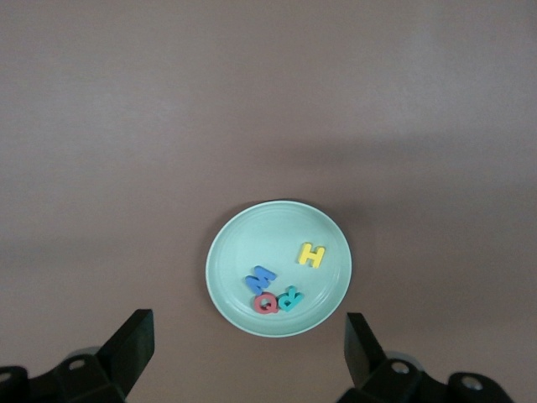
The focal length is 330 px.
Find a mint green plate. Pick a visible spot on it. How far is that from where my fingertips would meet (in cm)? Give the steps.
Where the fingertips would meet: at (250, 328), depth ≈ 16.4 cm
Mint green plate: at (265, 235), depth ≈ 45.5 cm
Ahead = object depth − fingertip depth = 45.5 − 16.4 = 29.1 cm
Right of the fingertips ≈ 0.3 cm
Down from the fingertips ≈ -2.0 cm
Total distance = √(ahead² + right² + down²) = √(29.1² + 0.3² + (-2.0)²) = 29.2 cm
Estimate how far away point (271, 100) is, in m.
0.421
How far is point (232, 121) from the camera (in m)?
0.421
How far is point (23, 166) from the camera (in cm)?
40.4
